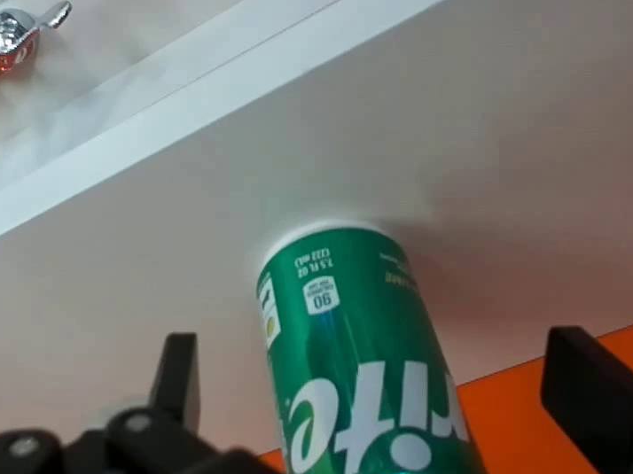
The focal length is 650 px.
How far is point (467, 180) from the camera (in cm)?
21.5
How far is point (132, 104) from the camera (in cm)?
66.7
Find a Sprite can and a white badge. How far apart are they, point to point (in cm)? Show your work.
Sprite can: pixel (369, 361), depth ≈ 18.0 cm
White badge: pixel (322, 294), depth ≈ 19.9 cm
Difference in the image plane ≈ 2.1 cm
Depth difference = 19.9 − 18.0 = 1.9 cm
Total distance = √(difference in the image plane² + depth difference²) = √(2.1² + 1.9²) = 2.8 cm
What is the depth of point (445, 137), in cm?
20.0
